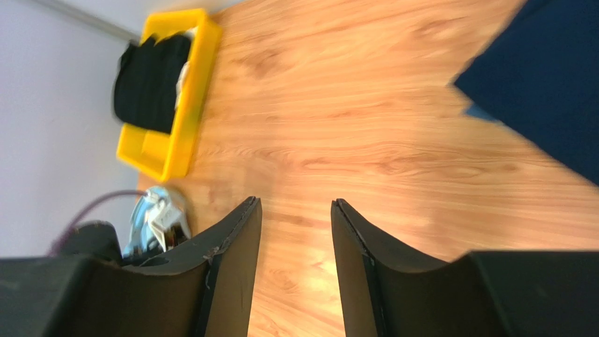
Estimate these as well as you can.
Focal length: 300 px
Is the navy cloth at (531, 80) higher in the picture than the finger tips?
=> Yes
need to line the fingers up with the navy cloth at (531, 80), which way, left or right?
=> Right
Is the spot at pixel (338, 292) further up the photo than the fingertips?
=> No
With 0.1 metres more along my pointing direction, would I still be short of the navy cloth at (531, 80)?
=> Yes
